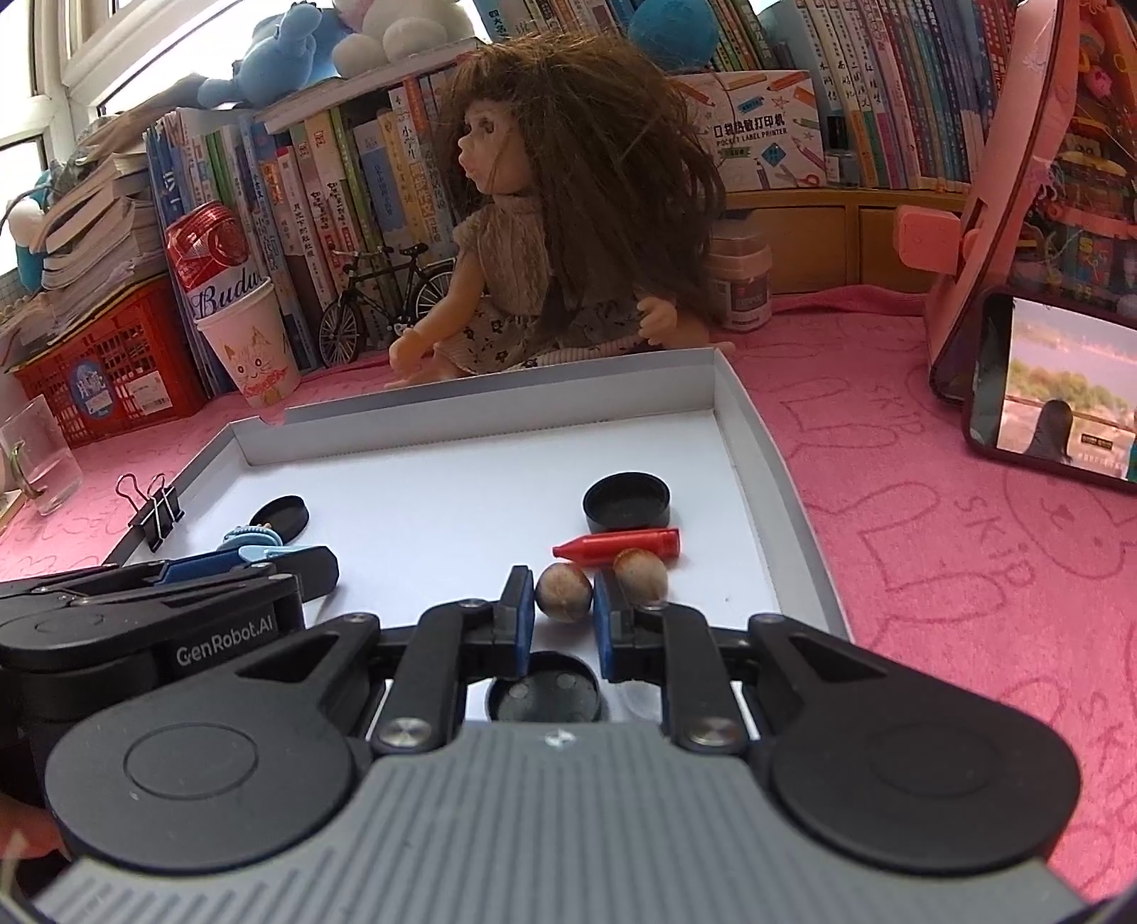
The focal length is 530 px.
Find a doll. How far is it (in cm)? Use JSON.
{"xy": [582, 181], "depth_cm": 25.2}
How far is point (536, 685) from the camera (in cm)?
14.7
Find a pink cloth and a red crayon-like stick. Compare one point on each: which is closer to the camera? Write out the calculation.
Pink cloth: pixel (985, 576), depth: about 14.3 cm
Red crayon-like stick: pixel (594, 550), depth: about 18.6 cm
Comparison: 14.3 < 18.6
Closer: pink cloth
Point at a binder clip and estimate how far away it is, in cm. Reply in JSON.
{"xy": [155, 508], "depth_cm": 22.3}
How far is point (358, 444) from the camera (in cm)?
29.2
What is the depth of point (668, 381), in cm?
25.9
